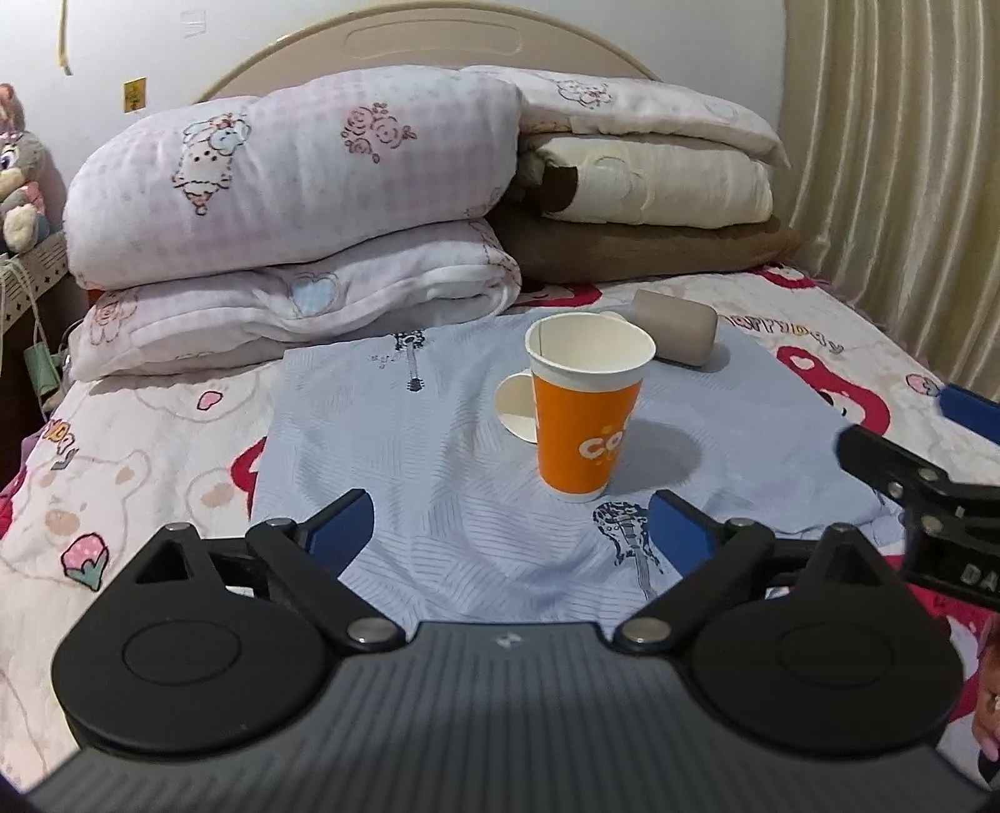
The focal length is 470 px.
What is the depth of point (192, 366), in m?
0.523
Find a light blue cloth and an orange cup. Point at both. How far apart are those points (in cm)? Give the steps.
Light blue cloth: at (397, 419), depth ≈ 45.8 cm
Orange cup: at (574, 464), depth ≈ 34.1 cm
Gap across the image ≈ 16.1 cm
Depth gap = 45.8 − 34.1 = 11.7 cm
Distance = √(gap across the image² + depth gap²) = √(16.1² + 11.7²) = 19.9 cm
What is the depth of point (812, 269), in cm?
119.4
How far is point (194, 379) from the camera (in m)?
0.523
